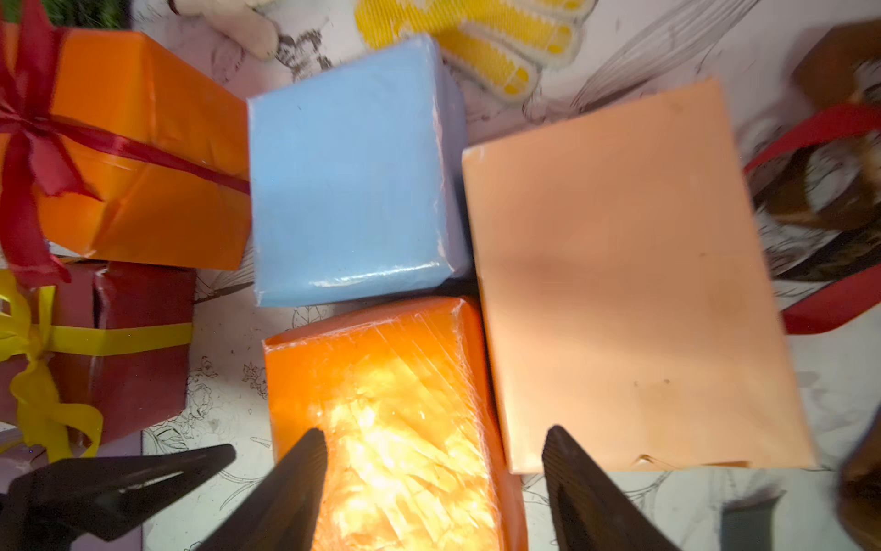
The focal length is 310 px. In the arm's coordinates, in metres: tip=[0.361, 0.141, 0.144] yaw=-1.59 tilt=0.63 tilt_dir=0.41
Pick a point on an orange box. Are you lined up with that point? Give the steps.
Orange box: at (381, 375)
Where the gripper would land, going straight down: (469, 393)
Offset right in the picture: about -0.048 m
Offset up in the picture: about 0.004 m
Picture right, in the arm's axes = (cos(yaw), sin(yaw)) = (cos(-1.59), sin(-1.59)) = (-0.019, -1.000)
Picture up, in the arm's axes = (-sin(yaw), cos(yaw)) = (1.000, -0.019)
Move = offset right * picture right + offset up * picture up = -0.048 * (-0.019, -1.000) + 0.004 * (1.000, -0.019) = (0.005, 0.048) m
Target = tip + move = (0.361, 0.141) + (0.005, 0.048) = (0.366, 0.189) m
Distance to move = sqrt(0.005^2 + 0.048^2) = 0.048 m
Lined up (within 0.02 m)? 0.048 >= 0.02, so no
